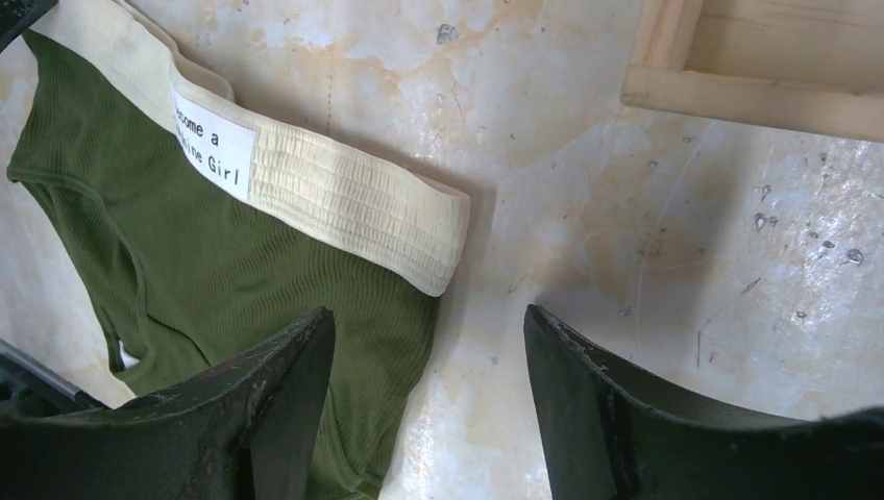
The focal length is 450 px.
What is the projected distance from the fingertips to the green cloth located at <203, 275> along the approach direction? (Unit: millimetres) approx. 55 mm
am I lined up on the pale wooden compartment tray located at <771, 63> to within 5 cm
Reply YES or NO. NO
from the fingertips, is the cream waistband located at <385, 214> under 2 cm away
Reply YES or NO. NO
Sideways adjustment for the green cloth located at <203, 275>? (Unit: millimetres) left 115 mm
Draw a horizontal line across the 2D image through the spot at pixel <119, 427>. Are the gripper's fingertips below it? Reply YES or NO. NO
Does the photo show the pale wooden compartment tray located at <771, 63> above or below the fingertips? above
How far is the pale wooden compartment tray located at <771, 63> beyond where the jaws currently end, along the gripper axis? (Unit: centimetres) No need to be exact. approx. 2 cm
